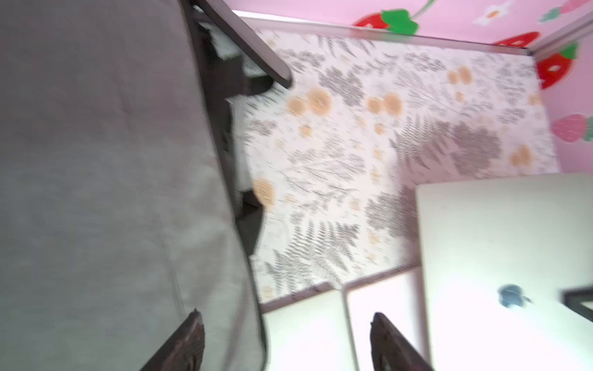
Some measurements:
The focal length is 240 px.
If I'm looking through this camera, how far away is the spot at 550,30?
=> 0.533m.
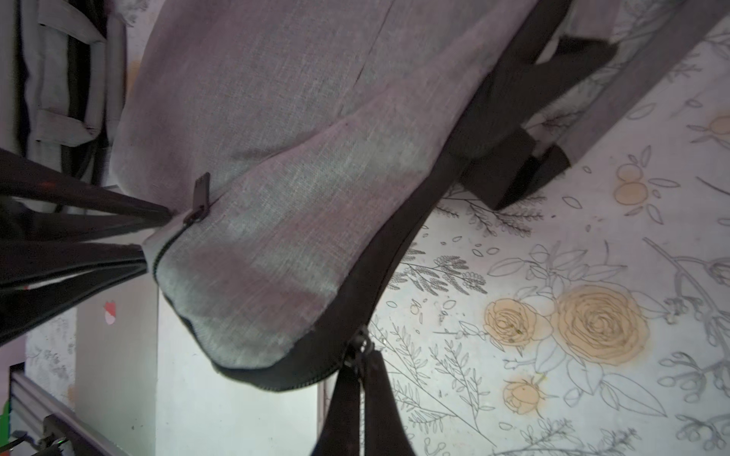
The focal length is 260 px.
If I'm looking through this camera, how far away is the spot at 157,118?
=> 0.160m.
